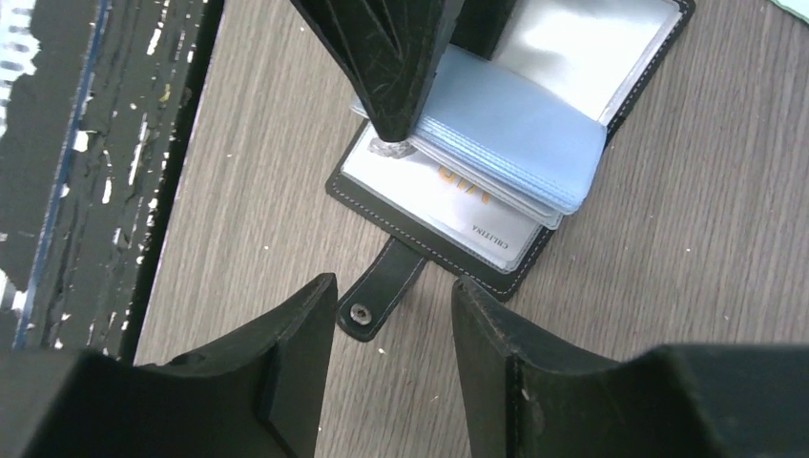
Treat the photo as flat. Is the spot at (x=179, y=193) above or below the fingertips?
above
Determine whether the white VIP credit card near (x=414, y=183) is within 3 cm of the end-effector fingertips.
no
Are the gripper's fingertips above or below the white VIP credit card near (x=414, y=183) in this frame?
below
